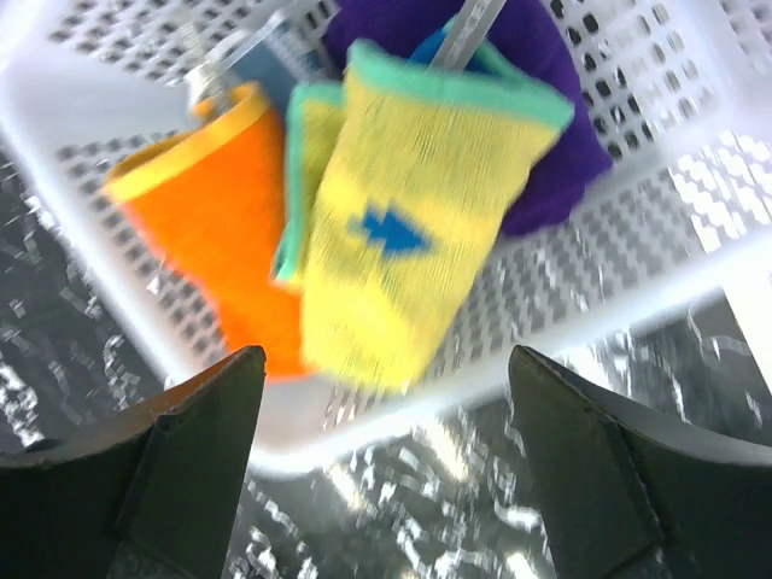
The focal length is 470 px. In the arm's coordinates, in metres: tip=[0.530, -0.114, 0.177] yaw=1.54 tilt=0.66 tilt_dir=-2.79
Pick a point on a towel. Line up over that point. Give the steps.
Towel: at (438, 147)
Where the gripper would land: (423, 306)
Error right in the image: about 0.007 m
Error up in the image: about 0.064 m
Image right, in the arm's axes = (cos(yaw), sin(yaw)) = (cos(1.54), sin(1.54)) = (0.031, 1.000)
Image up, in the arm's axes = (-sin(yaw), cos(yaw)) = (-1.000, 0.031)
Move = error right * image right + error up * image up = 0.007 * (0.031, 1.000) + 0.064 * (-1.000, 0.031) = (-0.064, 0.009) m
Target = tip + move = (0.530, -0.114) + (-0.064, 0.009) = (0.466, -0.105) m
Distance to move = sqrt((-0.064)^2 + 0.009^2) = 0.065 m
Lined up before moving (within 0.02 m)? 0.065 >= 0.02, so no
